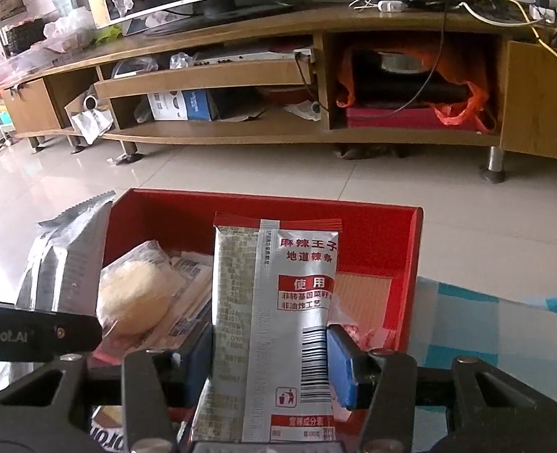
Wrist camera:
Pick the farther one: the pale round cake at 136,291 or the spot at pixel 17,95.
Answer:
spot at pixel 17,95
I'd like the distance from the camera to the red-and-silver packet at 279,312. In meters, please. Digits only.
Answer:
0.145
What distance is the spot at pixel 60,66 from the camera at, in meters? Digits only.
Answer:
1.123
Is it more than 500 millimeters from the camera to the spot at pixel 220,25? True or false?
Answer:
True
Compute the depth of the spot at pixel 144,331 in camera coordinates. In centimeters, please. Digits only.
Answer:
27.3
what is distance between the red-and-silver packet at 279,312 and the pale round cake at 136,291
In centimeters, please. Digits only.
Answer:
16.6
